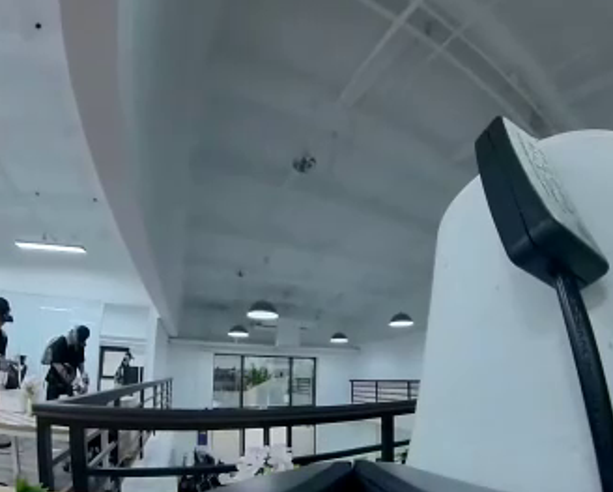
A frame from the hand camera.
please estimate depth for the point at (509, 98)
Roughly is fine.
In this image, the depth of the point at (509, 98) is roughly 2.2 meters.

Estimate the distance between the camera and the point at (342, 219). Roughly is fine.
The distance from the camera to the point at (342, 219) is 4.8 meters.

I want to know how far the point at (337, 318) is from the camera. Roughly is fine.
Relative to the camera, the point at (337, 318) sits at a depth of 6.9 meters.

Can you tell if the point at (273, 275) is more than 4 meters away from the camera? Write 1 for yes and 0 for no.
1

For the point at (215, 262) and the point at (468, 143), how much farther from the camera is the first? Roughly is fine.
The offset in depth of the point at (215, 262) relative to the point at (468, 143) is 2.9 meters.

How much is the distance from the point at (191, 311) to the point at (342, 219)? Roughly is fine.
The Euclidean distance from the point at (191, 311) to the point at (342, 219) measures 4.6 meters.

